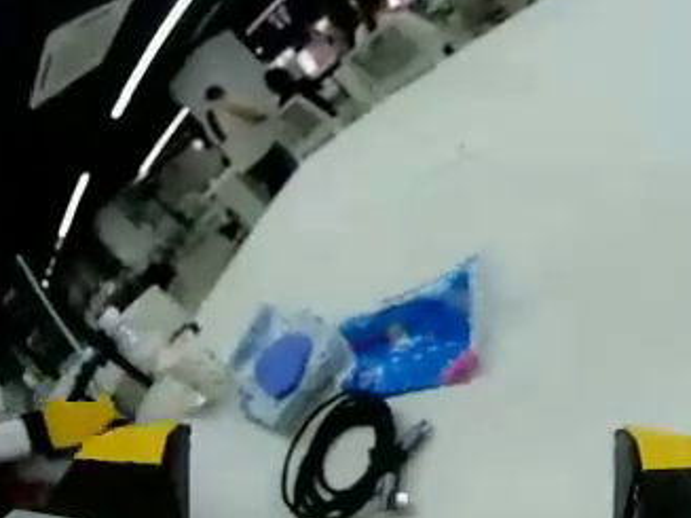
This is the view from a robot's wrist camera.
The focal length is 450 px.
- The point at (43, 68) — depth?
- Approx. 8.0 feet
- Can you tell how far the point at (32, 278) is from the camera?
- Approx. 2.5 feet
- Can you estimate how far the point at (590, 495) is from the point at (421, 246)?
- Approx. 1.0 feet
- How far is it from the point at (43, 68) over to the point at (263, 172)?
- Approx. 6.5 feet
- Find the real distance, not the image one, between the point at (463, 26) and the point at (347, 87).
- Approx. 4.6 feet
